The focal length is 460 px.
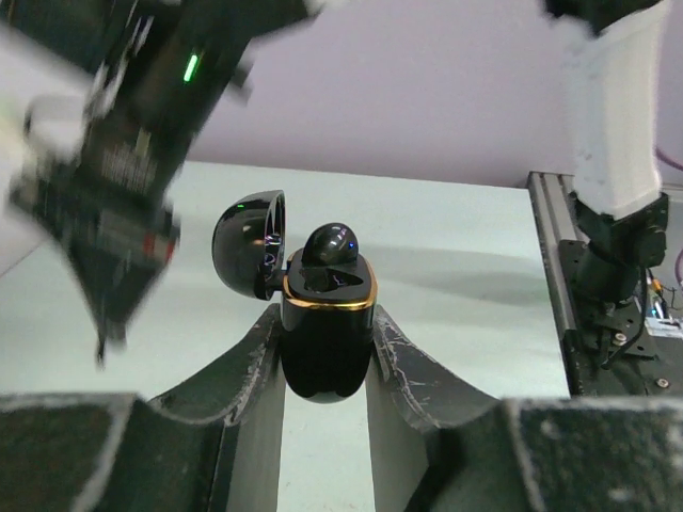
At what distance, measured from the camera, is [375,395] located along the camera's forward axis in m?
0.116

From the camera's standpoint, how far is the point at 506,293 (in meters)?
0.565

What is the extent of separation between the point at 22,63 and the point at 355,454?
0.666 m

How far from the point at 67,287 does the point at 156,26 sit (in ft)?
1.458

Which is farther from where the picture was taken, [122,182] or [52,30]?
[122,182]

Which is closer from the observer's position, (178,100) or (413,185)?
(178,100)

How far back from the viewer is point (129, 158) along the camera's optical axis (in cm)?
28.2

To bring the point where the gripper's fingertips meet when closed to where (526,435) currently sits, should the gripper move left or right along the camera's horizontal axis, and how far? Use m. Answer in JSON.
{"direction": "right", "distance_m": 0.017}

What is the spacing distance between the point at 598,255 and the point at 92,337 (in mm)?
576

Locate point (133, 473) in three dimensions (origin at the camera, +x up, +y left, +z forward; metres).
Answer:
(-0.020, 0.019, 0.042)

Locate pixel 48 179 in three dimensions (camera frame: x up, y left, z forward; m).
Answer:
(0.045, 0.173, 0.267)

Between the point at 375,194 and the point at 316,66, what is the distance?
0.781ft

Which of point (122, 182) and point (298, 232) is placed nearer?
point (122, 182)

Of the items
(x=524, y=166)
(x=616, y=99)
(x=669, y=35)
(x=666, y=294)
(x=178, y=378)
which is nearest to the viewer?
(x=616, y=99)

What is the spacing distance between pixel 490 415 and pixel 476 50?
76.9 centimetres

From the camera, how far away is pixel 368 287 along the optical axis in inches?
4.23

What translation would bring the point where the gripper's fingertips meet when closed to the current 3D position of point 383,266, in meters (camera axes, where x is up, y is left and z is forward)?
(0.006, -0.059, 0.462)

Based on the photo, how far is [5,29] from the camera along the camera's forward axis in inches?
9.34

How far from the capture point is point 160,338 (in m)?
0.512

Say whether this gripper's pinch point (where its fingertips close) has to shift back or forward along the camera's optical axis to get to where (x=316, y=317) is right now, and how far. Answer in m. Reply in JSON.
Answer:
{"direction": "back", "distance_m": 0.048}

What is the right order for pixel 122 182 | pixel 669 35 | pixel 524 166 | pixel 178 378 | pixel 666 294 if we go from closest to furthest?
pixel 122 182
pixel 178 378
pixel 666 294
pixel 669 35
pixel 524 166

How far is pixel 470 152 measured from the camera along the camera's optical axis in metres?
0.805

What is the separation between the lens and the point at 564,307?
53.9cm

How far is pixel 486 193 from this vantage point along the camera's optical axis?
75.9 centimetres

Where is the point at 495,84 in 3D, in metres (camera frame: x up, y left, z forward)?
(0.272, -0.245, 0.730)

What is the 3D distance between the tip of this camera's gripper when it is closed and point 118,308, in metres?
0.233
